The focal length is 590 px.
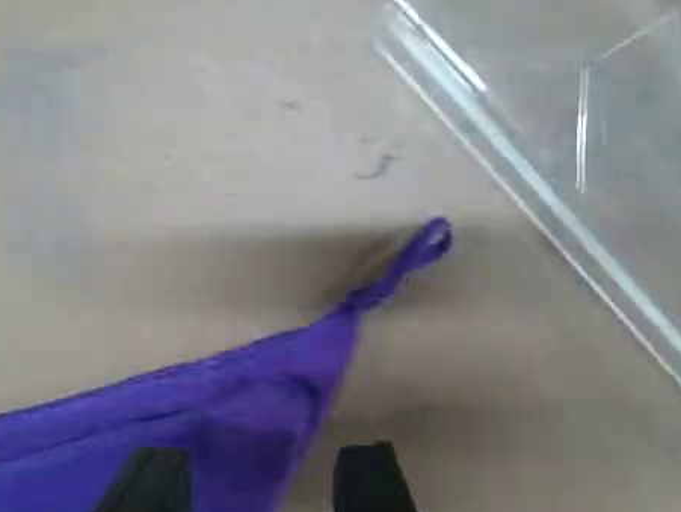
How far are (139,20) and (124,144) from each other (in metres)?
0.042

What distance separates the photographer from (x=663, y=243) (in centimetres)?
20.3

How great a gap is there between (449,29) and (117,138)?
0.118 metres

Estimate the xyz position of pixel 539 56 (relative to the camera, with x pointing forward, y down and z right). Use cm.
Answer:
(19.7, -6.5, 6.4)

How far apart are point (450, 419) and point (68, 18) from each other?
0.635 feet

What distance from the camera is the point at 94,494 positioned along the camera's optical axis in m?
0.213

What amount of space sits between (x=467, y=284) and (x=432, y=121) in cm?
5.7

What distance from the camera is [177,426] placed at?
0.680 ft

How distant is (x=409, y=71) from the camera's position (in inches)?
7.79

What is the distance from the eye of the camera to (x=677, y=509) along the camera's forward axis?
21.4 cm

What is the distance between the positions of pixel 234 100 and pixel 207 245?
0.051m

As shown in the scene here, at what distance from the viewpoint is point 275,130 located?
0.200m

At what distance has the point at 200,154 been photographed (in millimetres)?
202

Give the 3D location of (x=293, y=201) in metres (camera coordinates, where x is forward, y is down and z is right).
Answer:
(0.203, -0.019, -0.016)

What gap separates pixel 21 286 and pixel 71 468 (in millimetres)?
72

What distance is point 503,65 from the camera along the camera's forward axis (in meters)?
0.197

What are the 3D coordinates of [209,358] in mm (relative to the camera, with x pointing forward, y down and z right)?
(209, 37, -48)

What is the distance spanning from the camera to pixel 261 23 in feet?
0.645
